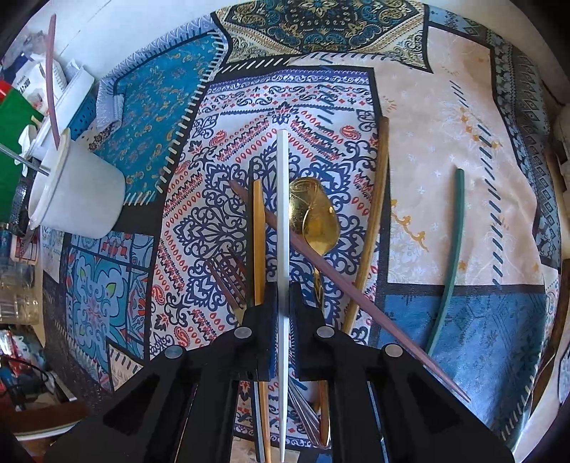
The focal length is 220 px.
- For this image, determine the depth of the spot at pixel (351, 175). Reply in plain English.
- From the lens, the spot at pixel (351, 175) is about 137 mm away.
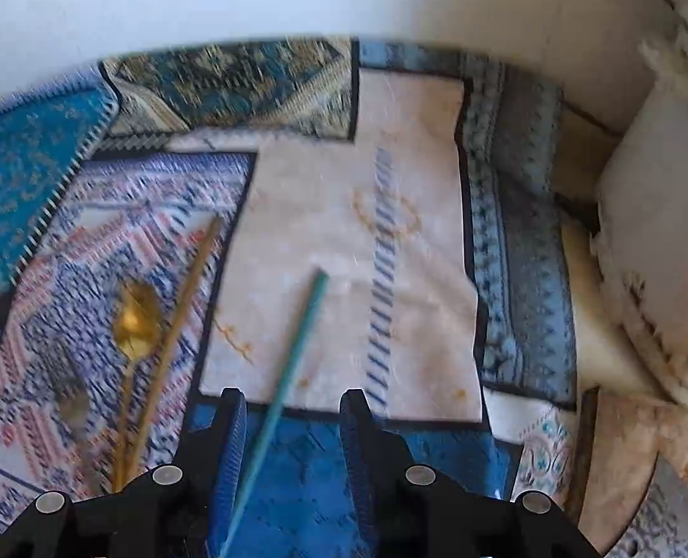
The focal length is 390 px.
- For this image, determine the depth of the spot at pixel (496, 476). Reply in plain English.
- From the lens, the spot at pixel (496, 476) is about 175 mm away.
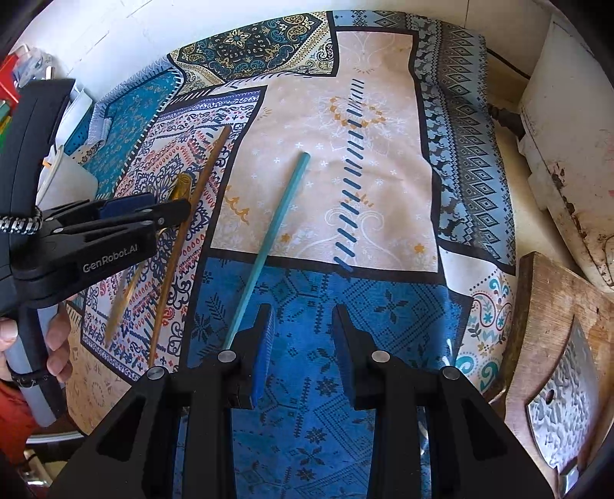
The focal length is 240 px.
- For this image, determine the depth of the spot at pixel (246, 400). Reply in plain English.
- From the lens, the spot at pixel (246, 400) is about 65 mm away.
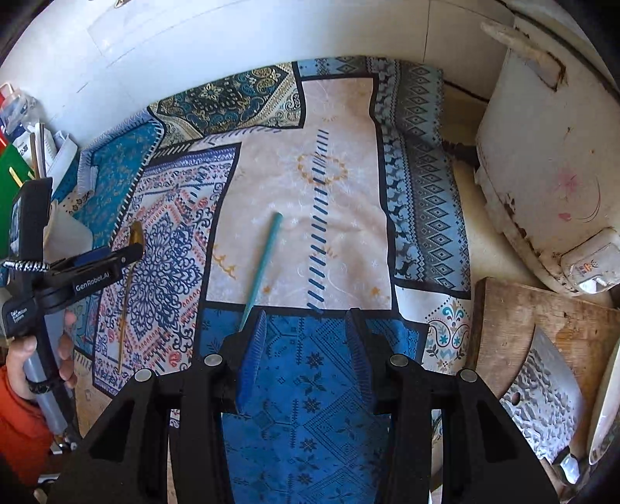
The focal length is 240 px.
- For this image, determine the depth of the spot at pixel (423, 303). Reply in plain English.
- From the lens, the spot at pixel (423, 303) is about 173 mm away.
